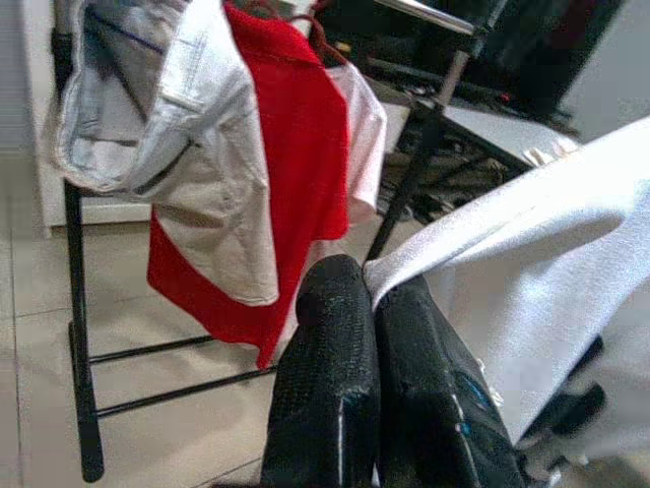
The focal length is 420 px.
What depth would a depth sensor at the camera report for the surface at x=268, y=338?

approx. 83.4 cm

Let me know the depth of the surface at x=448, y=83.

approx. 91.0 cm

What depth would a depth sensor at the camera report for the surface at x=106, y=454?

approx. 82.3 cm

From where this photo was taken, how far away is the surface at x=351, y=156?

approx. 67.7 cm

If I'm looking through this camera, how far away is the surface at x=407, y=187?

approx. 100.4 cm

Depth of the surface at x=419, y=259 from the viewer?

approx. 8.1 cm

